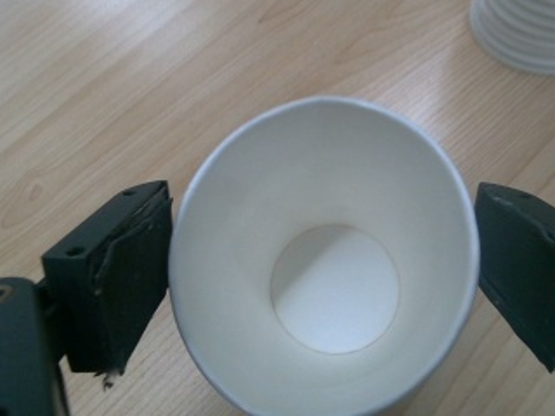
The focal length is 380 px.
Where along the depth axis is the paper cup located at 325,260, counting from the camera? Around 15.2cm.
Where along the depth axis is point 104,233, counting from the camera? Around 7.3cm.
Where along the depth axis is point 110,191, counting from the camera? Around 19.9cm.
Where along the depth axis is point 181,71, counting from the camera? Around 21.6cm.
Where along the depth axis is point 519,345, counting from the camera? Around 13.7cm.
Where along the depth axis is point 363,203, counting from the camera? Around 12.8cm.
